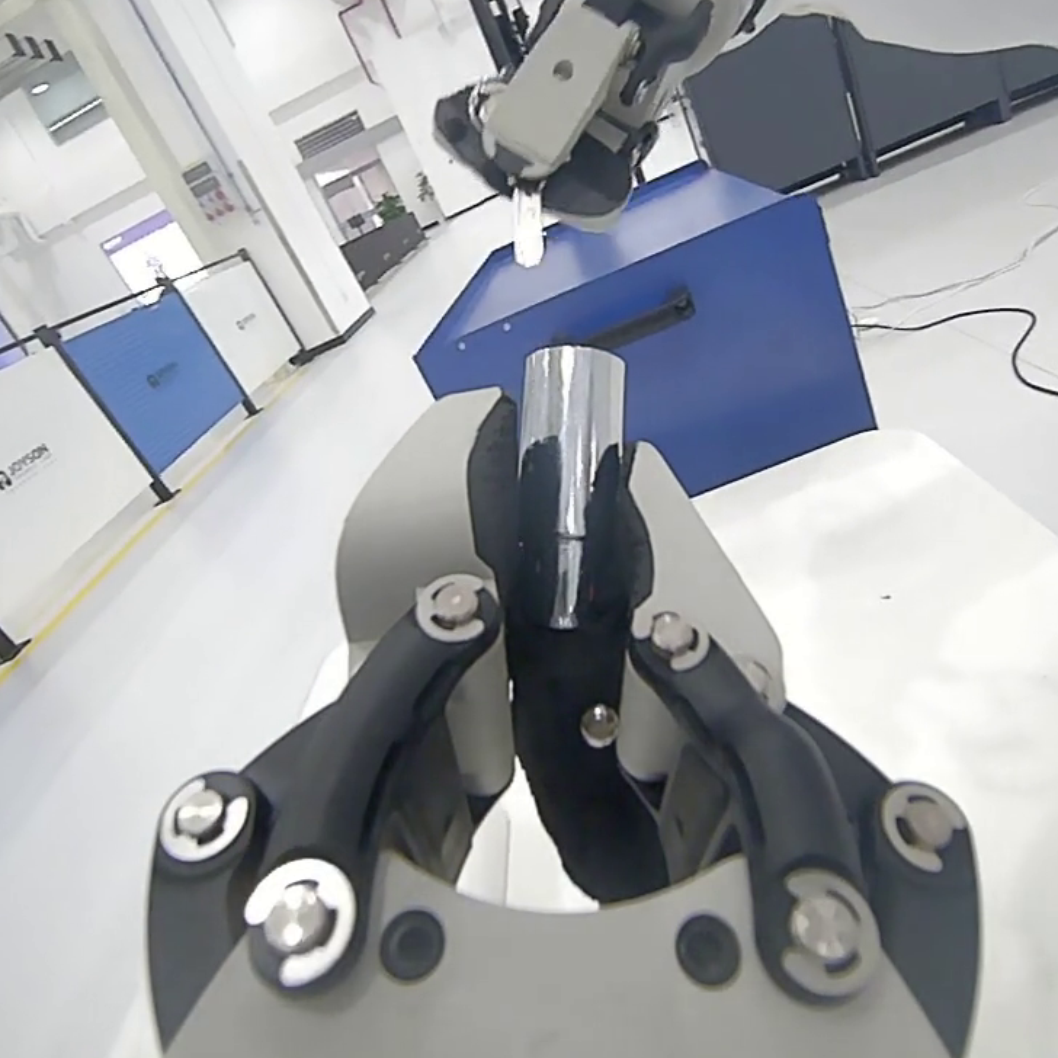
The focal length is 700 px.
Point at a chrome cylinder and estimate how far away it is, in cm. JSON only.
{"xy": [576, 390], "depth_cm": 12.8}
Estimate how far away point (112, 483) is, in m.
3.93
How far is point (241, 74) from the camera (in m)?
5.49
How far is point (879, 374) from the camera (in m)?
2.04
